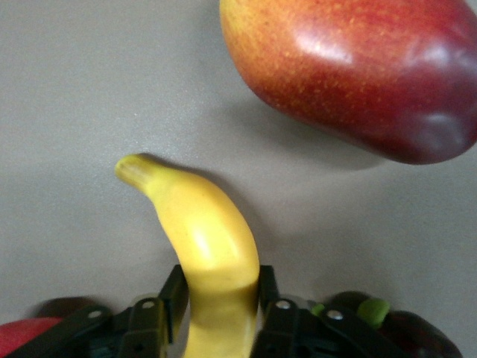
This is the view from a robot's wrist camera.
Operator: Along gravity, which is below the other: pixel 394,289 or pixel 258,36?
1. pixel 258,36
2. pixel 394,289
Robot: 2
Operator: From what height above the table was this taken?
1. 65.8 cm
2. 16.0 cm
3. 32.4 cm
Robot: 2
